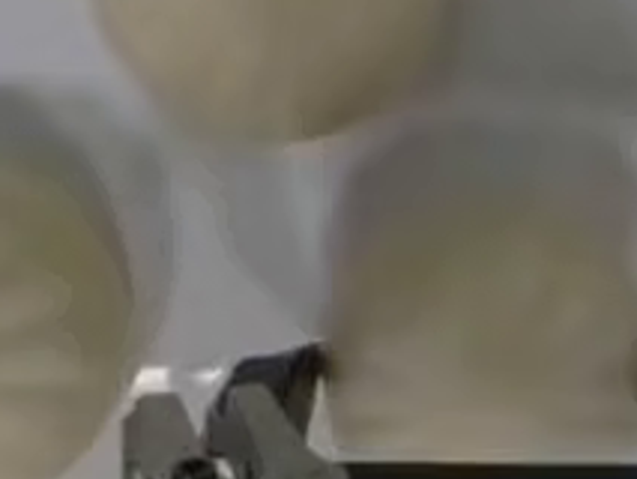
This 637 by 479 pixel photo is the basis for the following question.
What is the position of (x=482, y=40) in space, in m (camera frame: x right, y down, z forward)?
(0.041, -0.049, 0.241)

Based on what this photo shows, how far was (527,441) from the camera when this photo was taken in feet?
0.757

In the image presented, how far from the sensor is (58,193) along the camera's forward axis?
9.19 inches

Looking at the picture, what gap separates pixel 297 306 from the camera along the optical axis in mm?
252

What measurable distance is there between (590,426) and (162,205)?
0.115m

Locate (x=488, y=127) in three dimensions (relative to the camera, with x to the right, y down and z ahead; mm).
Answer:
(43, -28, 244)

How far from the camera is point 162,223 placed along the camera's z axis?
0.819 ft

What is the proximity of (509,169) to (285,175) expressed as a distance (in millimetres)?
56

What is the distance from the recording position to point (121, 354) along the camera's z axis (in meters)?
0.235

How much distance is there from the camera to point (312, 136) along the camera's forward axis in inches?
9.14

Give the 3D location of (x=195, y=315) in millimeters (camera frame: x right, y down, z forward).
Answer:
(-29, 18, 253)

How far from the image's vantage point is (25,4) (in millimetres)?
241

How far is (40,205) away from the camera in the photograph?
228 millimetres

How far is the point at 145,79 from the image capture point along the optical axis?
23.2 centimetres

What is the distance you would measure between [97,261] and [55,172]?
0.088ft

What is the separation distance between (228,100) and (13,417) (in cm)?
7.9
